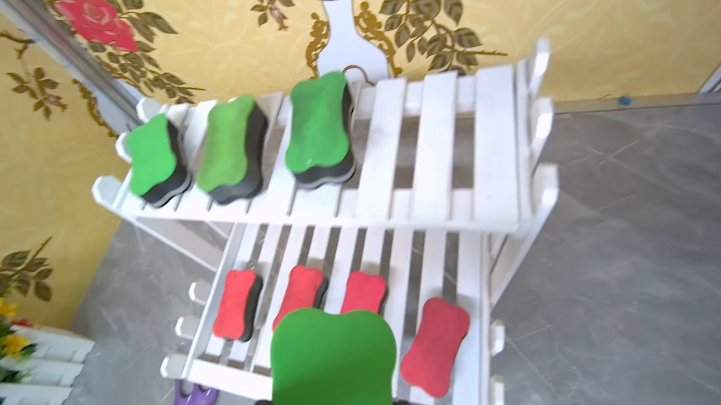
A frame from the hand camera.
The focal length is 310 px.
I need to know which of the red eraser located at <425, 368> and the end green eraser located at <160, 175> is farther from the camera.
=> the red eraser
